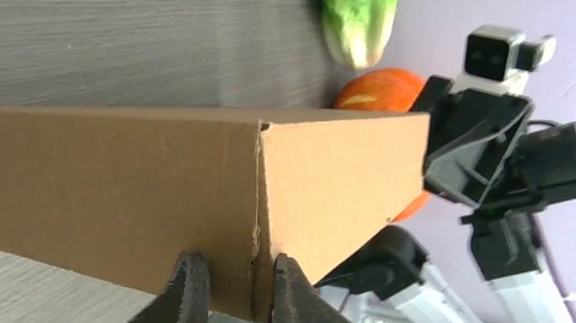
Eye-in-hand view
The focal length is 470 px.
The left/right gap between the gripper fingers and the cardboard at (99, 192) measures 49 mm to the left.
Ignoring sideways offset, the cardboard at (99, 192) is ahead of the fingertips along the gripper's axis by 25 mm.
